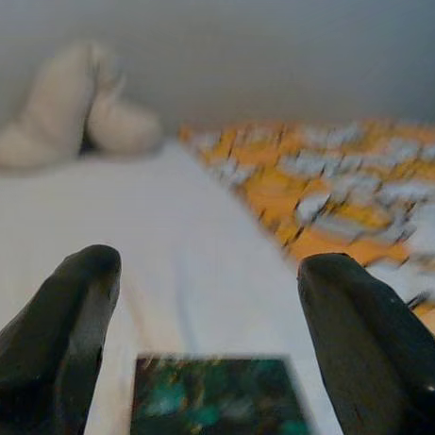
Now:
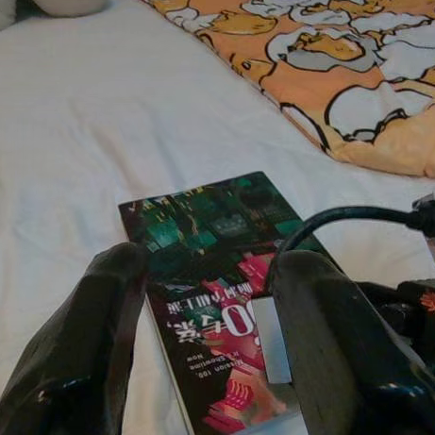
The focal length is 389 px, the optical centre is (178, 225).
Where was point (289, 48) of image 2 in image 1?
[317, 210]
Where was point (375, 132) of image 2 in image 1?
hidden
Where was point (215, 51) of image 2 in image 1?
[247, 205]
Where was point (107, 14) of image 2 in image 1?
[157, 157]
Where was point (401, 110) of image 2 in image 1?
[429, 294]
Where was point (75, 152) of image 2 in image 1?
hidden
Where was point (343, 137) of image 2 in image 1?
hidden
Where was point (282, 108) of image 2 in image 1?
hidden
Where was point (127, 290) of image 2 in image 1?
on the gripper
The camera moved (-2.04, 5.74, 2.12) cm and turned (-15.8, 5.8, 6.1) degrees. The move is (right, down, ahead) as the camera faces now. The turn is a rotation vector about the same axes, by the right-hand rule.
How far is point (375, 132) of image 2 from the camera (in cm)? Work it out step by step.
Match in image 1: hidden, so can't triangulate
Depth ≈ 41.5 cm
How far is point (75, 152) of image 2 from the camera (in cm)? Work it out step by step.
Match in image 1: hidden, so can't triangulate
Depth ≈ 44.5 cm
